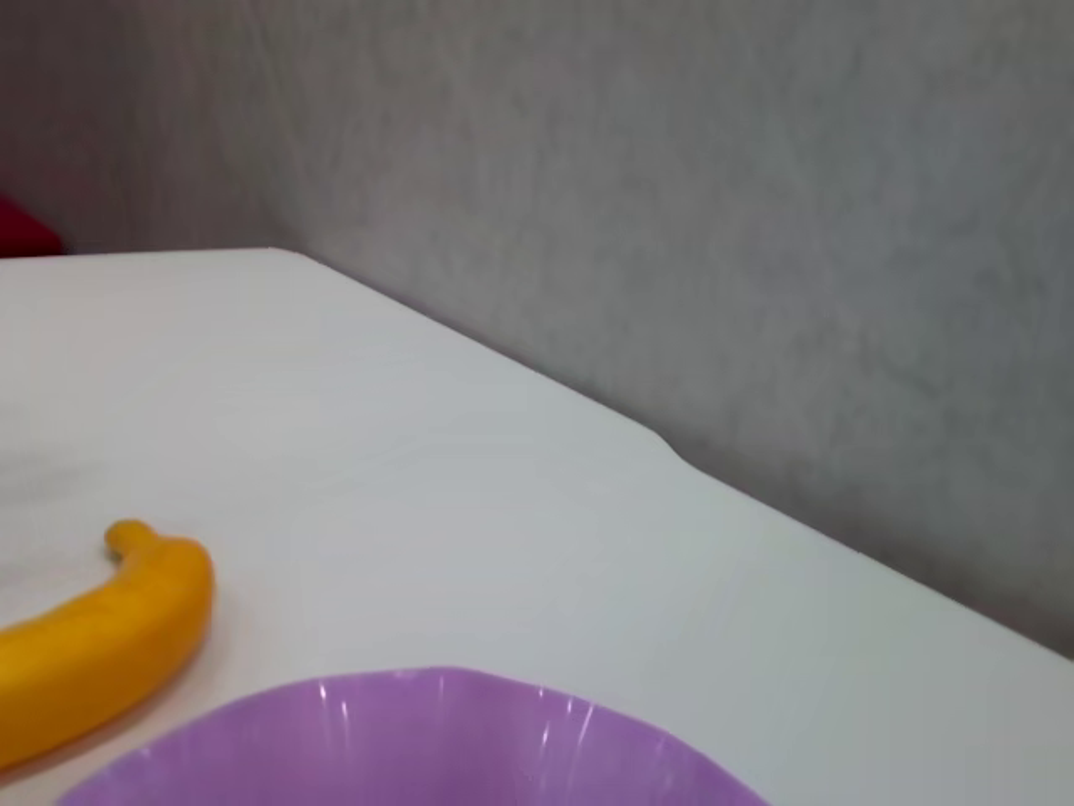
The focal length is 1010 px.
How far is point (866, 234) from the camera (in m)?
0.597
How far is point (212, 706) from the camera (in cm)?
36.1
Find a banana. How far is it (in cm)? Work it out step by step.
Pixel: (98, 654)
Edges: (56, 608), (140, 699)
Size in pixels = √((140 − 56)² + (699 − 608)²) = 124 px
True size ≈ 4.1 cm
Depth = focal length × true size ÷ size in pixels = 1010 × 4.1 ÷ 124 = 33.4 cm
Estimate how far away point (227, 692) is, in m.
0.368
